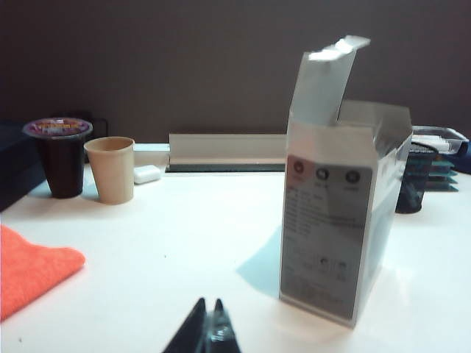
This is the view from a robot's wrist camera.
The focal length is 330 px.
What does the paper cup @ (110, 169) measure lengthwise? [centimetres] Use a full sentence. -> The span of the paper cup @ (110, 169) along its longest direction is 11.1 centimeters.
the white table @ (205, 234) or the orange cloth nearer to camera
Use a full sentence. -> Of the white table and the orange cloth, the one in front from the camera's view is the orange cloth.
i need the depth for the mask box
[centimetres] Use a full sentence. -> The distance between the camera and the mask box comes out to 28.0 centimeters.
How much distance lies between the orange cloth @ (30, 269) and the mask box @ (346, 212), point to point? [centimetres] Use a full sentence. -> The estimated distance from the mask box to the orange cloth is 33.2 centimeters.
